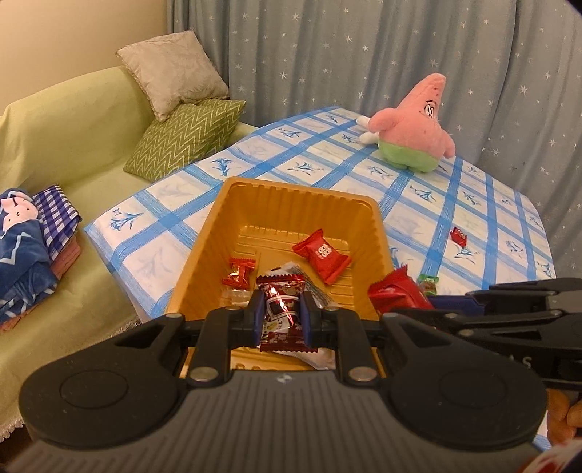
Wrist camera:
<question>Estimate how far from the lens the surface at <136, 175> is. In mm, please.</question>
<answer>1005mm</answer>
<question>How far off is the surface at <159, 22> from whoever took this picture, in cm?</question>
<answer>106.9cm</answer>
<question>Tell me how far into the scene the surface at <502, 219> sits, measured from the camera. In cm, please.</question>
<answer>49.1cm</answer>
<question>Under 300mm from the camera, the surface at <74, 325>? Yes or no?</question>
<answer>No</answer>
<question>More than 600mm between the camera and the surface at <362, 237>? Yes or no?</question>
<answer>No</answer>
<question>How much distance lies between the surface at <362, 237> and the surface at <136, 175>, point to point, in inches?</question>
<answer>39.5in</answer>
